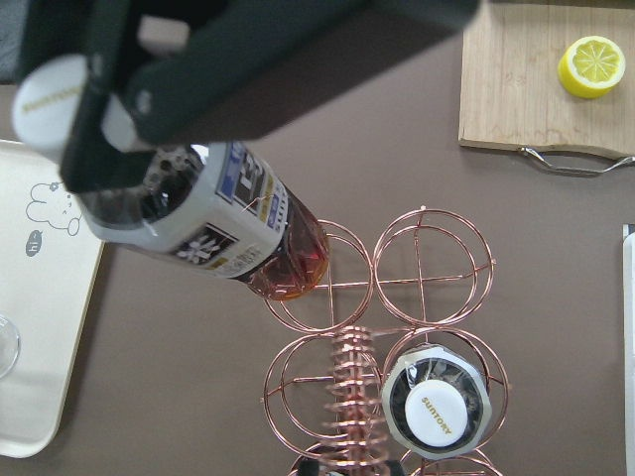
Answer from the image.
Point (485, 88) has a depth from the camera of forty-nine centimetres.
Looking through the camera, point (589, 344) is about forty-four centimetres away.
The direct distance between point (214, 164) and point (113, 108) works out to six centimetres.
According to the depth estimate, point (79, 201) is nineteen centimetres from the camera.
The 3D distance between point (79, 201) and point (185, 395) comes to thirty-one centimetres.
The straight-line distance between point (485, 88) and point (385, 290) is twenty-four centimetres.
